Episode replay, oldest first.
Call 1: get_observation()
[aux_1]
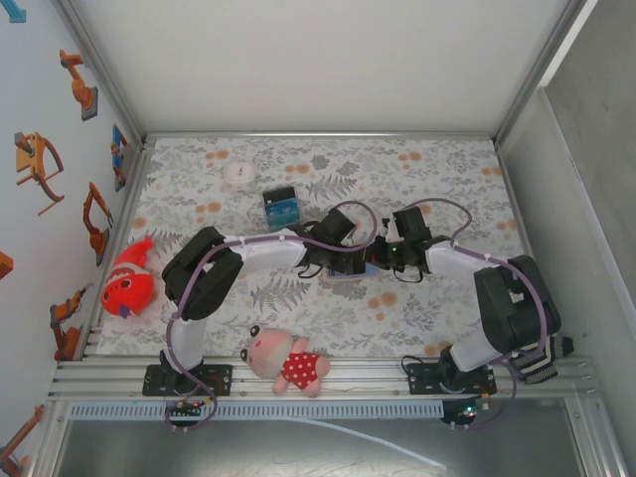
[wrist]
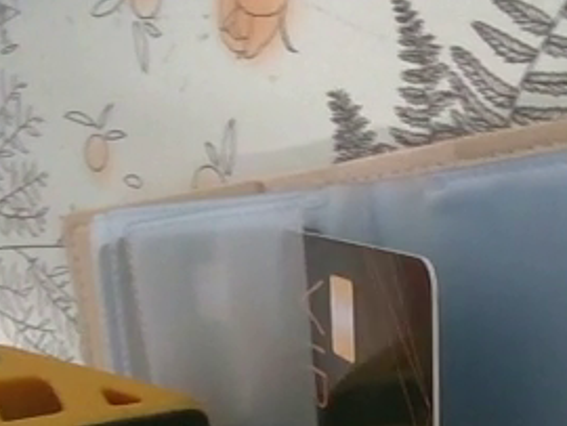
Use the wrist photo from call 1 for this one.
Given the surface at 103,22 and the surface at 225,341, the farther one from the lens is the surface at 103,22.
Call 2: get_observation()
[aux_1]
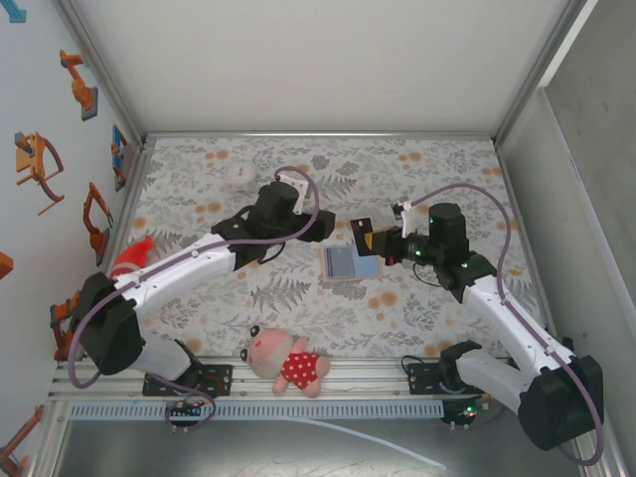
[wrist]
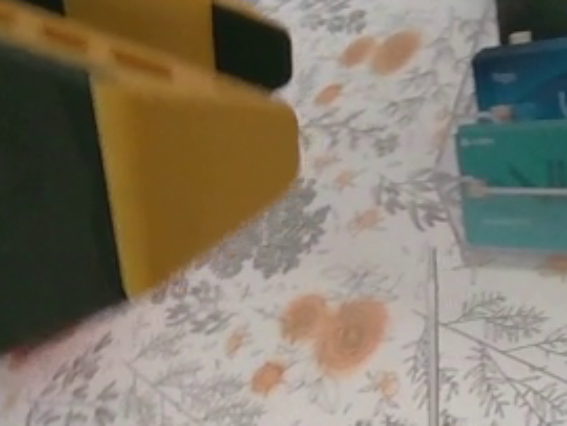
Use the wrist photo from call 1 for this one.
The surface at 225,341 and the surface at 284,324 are 0.019 meters apart.
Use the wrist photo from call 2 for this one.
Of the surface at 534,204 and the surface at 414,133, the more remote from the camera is the surface at 414,133.
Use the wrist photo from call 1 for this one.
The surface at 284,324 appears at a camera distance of 0.145 meters.
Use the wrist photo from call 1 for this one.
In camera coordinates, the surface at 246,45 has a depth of 0.157 meters.
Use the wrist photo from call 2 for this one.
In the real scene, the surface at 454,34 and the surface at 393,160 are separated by 0.100 meters, point to point.
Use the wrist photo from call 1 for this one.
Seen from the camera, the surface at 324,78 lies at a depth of 0.144 meters.
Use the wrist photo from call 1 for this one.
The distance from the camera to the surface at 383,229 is 0.132 meters.
